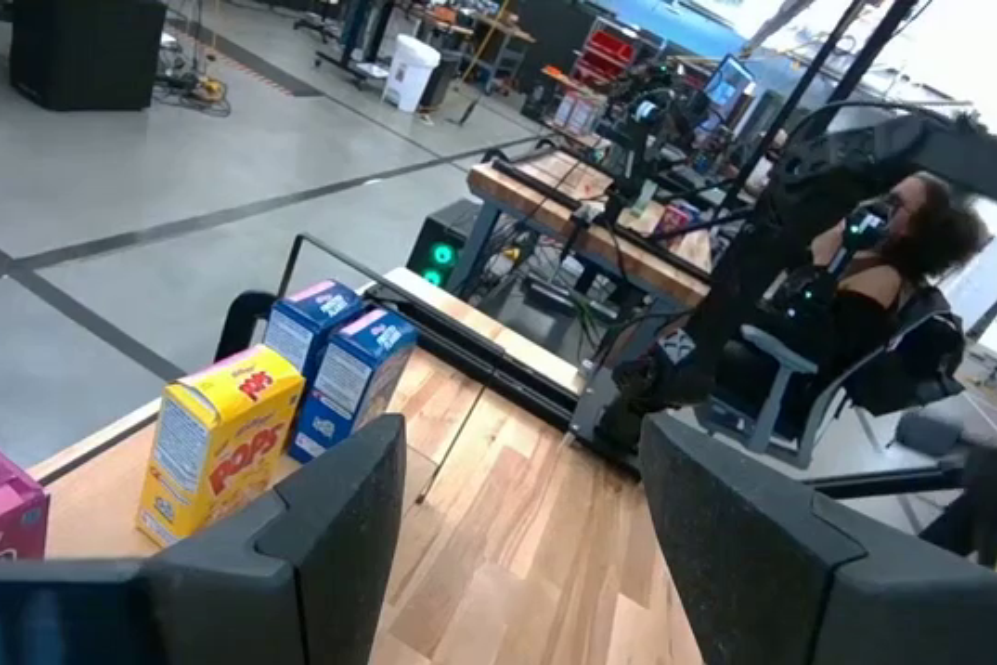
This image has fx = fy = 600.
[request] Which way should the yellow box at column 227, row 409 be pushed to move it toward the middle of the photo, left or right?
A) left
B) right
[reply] B
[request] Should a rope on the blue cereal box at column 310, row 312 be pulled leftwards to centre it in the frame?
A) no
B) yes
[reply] A
